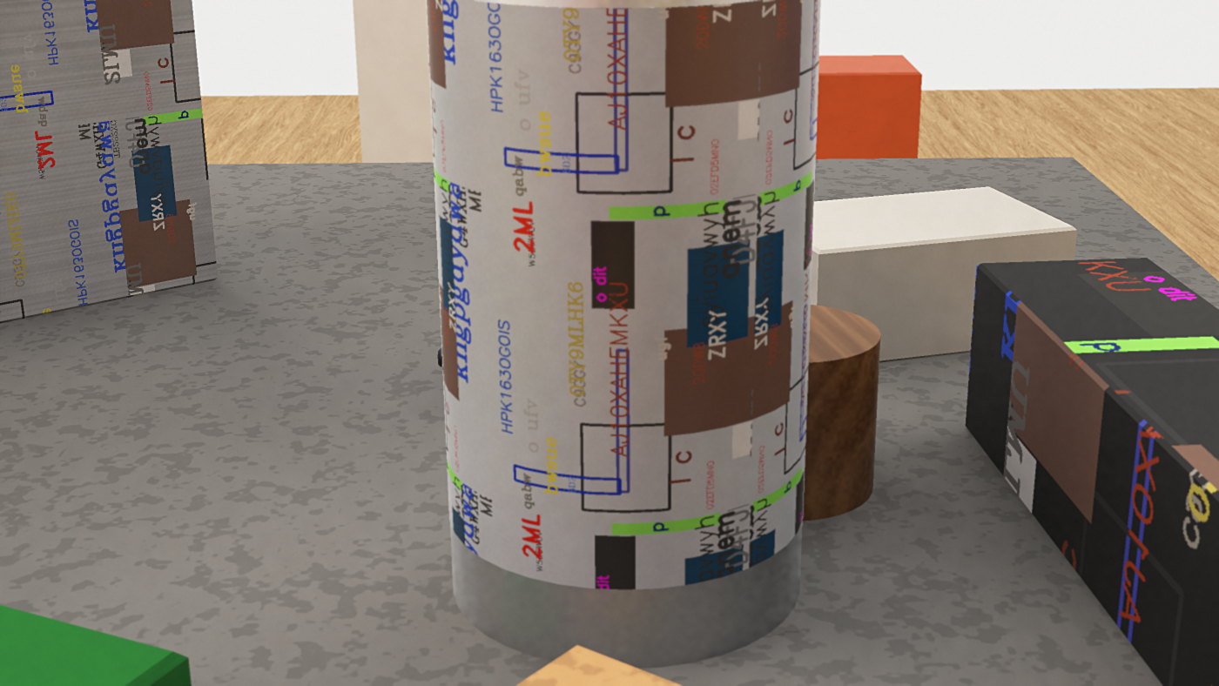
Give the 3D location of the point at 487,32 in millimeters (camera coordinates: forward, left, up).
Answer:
(247, 18, 47)

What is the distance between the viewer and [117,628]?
0.29 meters

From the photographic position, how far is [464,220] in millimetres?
262

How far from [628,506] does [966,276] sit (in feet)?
0.58

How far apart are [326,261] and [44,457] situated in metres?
0.15

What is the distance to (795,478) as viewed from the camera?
0.931 ft

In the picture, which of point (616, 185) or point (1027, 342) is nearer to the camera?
point (616, 185)

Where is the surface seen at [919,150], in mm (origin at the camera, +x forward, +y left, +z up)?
(4136, -786, 488)

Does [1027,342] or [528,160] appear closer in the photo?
[528,160]

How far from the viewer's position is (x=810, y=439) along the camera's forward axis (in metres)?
0.32

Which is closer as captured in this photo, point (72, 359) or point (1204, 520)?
point (1204, 520)

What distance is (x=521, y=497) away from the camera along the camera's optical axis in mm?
270

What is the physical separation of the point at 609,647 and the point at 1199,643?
0.09 m

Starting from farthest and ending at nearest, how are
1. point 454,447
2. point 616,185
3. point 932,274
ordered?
1. point 932,274
2. point 454,447
3. point 616,185

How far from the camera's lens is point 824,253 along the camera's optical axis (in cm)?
39.8

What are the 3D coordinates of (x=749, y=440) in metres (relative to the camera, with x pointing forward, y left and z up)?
(0.269, -0.023, -0.016)

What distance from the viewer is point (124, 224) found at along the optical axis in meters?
0.46

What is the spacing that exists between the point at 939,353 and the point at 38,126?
0.809 ft

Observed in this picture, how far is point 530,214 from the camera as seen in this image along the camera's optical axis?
25.2 centimetres

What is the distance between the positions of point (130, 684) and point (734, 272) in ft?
0.35

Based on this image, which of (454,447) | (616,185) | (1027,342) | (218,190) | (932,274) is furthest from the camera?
(218,190)

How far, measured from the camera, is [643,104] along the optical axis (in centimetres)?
24.3
